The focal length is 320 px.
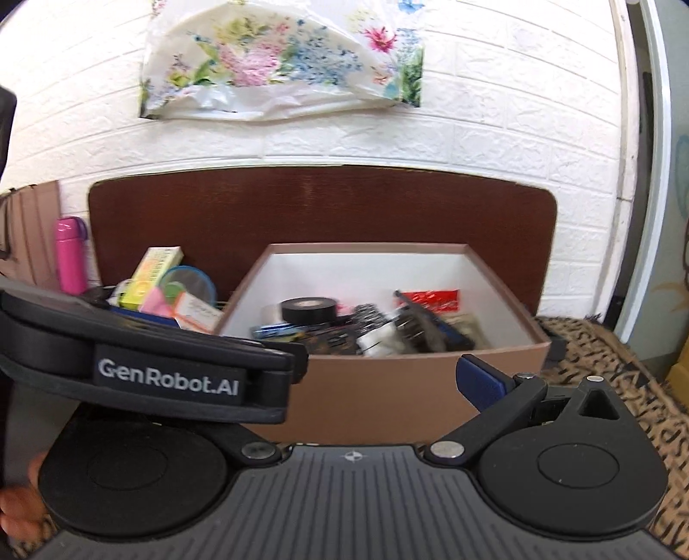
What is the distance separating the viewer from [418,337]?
302mm

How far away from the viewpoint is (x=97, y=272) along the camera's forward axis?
1.668 ft

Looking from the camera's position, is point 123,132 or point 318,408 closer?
point 318,408

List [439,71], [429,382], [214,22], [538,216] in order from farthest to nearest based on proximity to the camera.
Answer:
1. [538,216]
2. [439,71]
3. [214,22]
4. [429,382]

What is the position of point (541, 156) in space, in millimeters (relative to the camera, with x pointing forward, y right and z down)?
(468, 330, -217)

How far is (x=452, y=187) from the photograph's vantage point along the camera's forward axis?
450 mm

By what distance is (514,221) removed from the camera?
1.524ft

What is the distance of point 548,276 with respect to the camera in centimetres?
55.1

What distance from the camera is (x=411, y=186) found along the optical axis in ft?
1.480

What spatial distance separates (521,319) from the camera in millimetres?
290

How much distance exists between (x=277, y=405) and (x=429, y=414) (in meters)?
0.222

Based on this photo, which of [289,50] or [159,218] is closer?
[289,50]

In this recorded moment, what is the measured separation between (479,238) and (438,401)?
0.303 metres

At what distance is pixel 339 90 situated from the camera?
0.409 meters

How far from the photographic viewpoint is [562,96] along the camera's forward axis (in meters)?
0.424

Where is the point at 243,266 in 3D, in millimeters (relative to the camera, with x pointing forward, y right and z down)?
(496, -176, -22)

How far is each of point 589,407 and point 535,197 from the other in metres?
0.466

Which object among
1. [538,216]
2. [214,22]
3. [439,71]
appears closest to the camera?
[214,22]

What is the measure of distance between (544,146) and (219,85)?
55.0cm

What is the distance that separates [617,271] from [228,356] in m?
0.764

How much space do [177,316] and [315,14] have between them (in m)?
0.431

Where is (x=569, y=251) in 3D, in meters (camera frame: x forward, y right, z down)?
(0.532, 0.428, -0.056)
